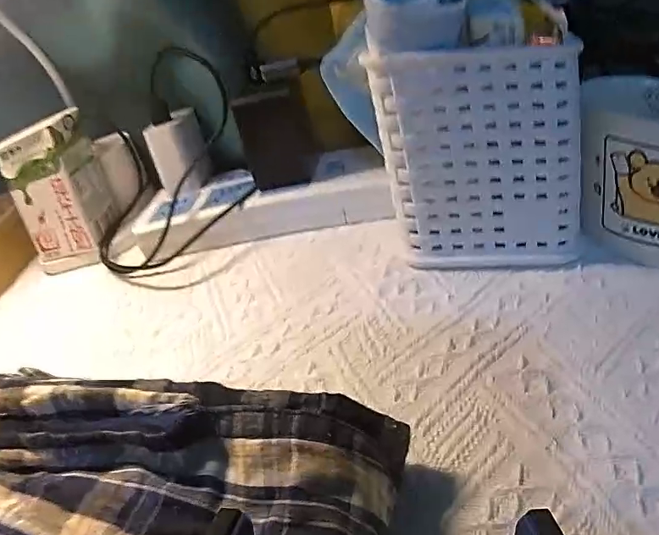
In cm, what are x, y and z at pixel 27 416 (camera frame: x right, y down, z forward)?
(-12.9, 5.4, 18.6)

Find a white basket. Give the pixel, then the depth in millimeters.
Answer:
(479, 164), 235 millimeters

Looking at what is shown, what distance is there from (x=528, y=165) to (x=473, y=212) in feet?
0.122

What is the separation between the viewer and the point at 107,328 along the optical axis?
1.006 feet

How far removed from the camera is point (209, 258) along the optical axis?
0.341 m

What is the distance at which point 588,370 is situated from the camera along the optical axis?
191 mm

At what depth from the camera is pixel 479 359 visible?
0.212 meters

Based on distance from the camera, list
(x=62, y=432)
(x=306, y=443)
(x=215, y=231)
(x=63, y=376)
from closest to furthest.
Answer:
1. (x=306, y=443)
2. (x=62, y=432)
3. (x=63, y=376)
4. (x=215, y=231)

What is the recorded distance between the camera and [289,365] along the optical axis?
0.238m

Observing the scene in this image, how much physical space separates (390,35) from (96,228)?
27.3 centimetres

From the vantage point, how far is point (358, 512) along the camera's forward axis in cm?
13.8

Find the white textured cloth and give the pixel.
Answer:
(644,418)

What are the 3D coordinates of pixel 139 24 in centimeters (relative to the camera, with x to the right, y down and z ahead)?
(-12.6, -16.6, 30.4)

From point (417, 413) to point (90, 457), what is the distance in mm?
129

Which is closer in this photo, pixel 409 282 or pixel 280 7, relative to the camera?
pixel 409 282

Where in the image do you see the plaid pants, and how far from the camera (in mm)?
(68,511), 155 mm

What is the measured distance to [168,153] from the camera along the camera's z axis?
1.196 ft

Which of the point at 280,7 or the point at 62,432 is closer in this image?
the point at 62,432

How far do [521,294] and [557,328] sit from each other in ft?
0.098

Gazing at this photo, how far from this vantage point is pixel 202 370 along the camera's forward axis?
250 millimetres
